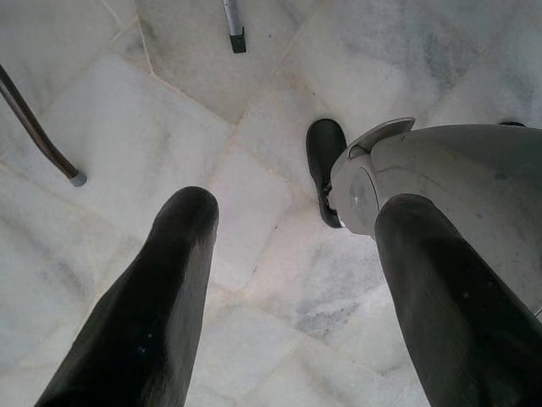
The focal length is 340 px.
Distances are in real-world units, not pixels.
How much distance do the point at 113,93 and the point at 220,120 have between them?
191 millimetres

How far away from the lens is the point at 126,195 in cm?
62.1

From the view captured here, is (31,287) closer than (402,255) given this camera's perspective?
No

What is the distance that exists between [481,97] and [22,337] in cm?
98.7

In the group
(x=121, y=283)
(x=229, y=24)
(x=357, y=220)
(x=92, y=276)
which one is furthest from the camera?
(x=92, y=276)

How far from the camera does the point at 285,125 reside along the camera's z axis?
22.92 inches

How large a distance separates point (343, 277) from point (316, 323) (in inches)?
4.33

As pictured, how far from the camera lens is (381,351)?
26.77 inches

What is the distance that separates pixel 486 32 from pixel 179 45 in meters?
0.495

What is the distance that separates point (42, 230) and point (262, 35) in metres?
0.537

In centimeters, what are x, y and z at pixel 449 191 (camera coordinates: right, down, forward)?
(8.3, -0.6, 15.8)

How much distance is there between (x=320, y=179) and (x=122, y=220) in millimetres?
371

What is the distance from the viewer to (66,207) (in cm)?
62.9

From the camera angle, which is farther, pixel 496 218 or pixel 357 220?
pixel 357 220

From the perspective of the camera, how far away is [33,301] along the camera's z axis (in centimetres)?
68.0

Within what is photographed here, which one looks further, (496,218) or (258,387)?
(258,387)

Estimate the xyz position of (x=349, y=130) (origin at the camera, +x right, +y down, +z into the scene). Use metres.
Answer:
(0.133, -0.126, 0.582)

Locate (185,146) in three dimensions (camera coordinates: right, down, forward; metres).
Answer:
(-0.150, -0.101, 0.597)

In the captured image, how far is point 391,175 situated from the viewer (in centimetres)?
22.5

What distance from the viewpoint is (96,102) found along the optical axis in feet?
1.924

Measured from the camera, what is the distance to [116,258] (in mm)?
650

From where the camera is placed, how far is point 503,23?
536 mm

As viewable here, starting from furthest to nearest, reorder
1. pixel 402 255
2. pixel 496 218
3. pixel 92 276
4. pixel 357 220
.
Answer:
1. pixel 92 276
2. pixel 357 220
3. pixel 496 218
4. pixel 402 255
